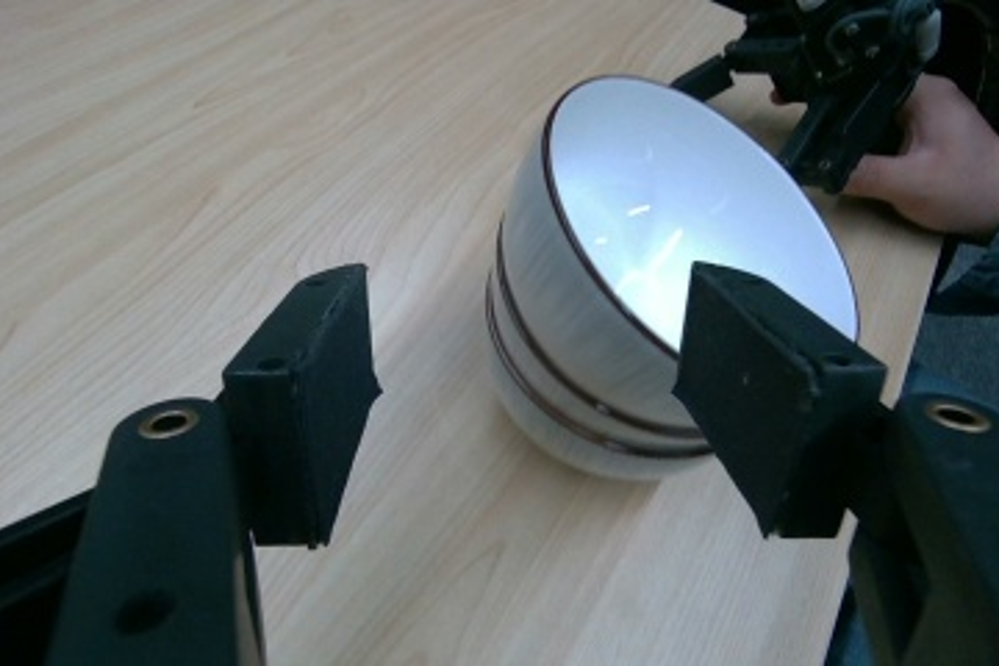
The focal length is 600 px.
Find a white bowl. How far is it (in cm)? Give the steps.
Location: (692, 212)
Edges: (497, 379), (776, 163)
Size in the image = √((776 − 497)² + (379 − 163)²) = 353 px
Real size ≈ 13.0 cm
Distance from the camera = focal length × real size / size in the image = 600 × 13.0 / 353 = 22.1 cm
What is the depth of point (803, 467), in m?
0.079
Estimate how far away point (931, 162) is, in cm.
33.6
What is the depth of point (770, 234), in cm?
21.3
